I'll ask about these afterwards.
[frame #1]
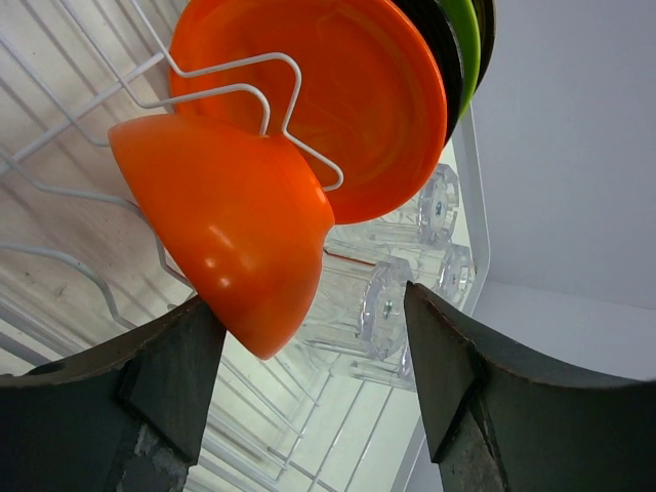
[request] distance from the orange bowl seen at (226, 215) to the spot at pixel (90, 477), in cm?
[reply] about 6.4 cm
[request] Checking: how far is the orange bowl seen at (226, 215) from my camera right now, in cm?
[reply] about 10.8 cm
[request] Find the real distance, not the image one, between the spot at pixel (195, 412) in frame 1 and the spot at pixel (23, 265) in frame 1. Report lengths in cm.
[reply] about 13.2 cm
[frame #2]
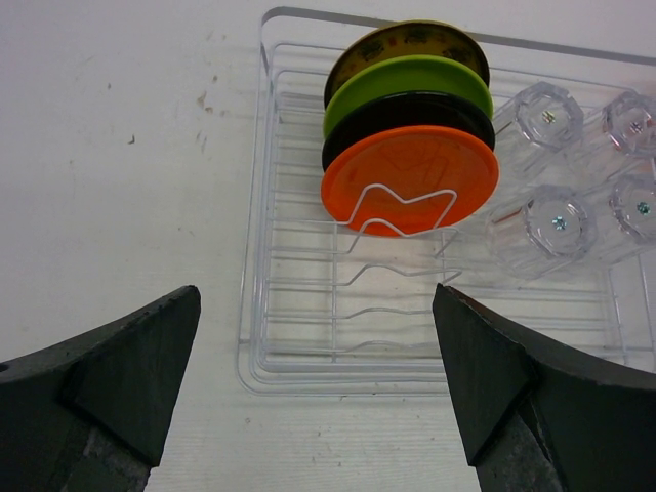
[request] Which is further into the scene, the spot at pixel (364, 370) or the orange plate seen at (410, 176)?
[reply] the spot at pixel (364, 370)
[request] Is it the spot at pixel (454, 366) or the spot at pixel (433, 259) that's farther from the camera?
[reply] the spot at pixel (433, 259)
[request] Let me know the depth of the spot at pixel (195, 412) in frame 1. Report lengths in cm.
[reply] about 11.2 cm
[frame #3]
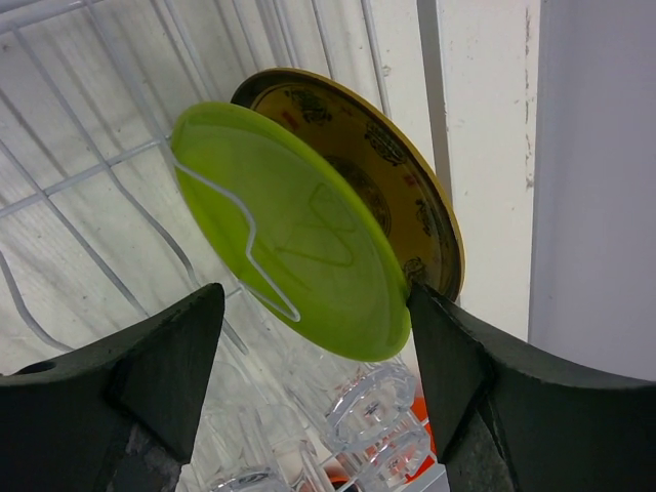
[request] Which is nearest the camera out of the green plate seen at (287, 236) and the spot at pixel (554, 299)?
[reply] the green plate seen at (287, 236)
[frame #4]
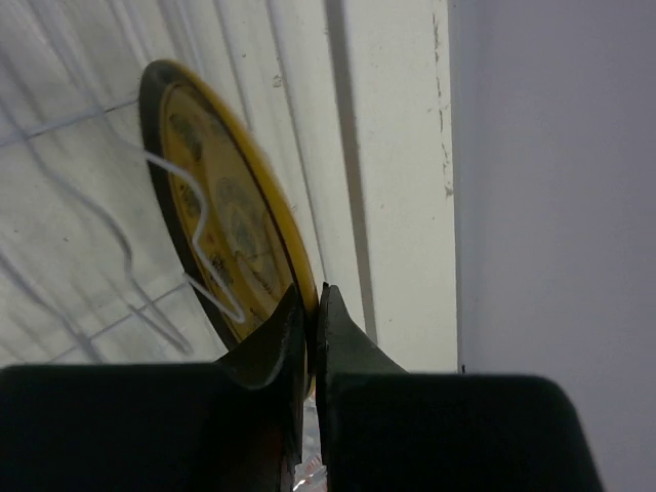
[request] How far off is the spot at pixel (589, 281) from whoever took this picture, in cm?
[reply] about 38.7 cm
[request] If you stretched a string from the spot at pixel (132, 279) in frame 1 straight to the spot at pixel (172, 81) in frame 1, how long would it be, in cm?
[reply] about 10.9 cm
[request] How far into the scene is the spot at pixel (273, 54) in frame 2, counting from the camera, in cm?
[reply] about 44.2 cm
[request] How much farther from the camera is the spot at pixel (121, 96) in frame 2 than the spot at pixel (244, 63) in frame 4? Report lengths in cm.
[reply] 18.3 cm
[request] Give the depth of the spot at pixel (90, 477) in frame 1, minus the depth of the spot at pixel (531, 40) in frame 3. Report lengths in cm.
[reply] -26.6 cm
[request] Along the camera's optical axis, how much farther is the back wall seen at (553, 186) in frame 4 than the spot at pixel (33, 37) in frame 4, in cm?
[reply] about 19.3 cm
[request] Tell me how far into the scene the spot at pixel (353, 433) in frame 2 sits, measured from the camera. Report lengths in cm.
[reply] about 36.8 cm
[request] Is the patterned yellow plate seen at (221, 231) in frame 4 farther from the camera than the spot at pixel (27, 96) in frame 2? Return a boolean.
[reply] false
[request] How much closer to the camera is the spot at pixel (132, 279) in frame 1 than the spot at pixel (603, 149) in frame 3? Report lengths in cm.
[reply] 15.9 cm
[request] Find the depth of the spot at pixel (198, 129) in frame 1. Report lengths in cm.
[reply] about 12.0 cm
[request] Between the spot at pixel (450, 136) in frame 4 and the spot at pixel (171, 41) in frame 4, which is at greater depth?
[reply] the spot at pixel (450, 136) in frame 4
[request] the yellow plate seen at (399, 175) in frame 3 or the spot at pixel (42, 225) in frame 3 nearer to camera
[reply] the yellow plate seen at (399, 175) in frame 3
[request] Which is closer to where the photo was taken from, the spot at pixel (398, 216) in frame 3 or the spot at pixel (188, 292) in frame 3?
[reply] the spot at pixel (398, 216) in frame 3
